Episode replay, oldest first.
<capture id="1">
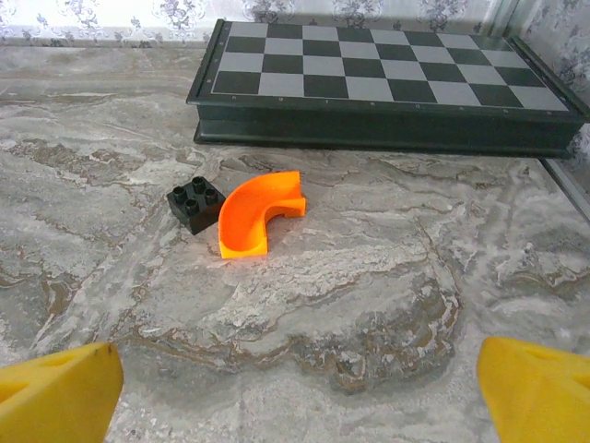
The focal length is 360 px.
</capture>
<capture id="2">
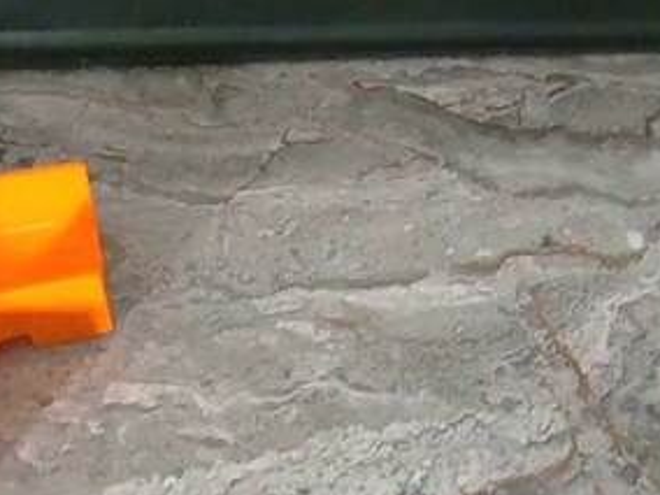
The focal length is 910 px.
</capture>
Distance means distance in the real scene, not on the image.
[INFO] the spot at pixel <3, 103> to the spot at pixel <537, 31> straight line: 0.142 metres
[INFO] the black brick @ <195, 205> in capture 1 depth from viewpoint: 0.252 metres
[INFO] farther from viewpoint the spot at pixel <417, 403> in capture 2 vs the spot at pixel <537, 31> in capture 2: the spot at pixel <537, 31> in capture 2
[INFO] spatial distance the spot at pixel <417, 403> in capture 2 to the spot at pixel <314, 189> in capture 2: 0.060 metres
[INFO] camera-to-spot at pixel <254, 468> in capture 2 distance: 0.172 metres
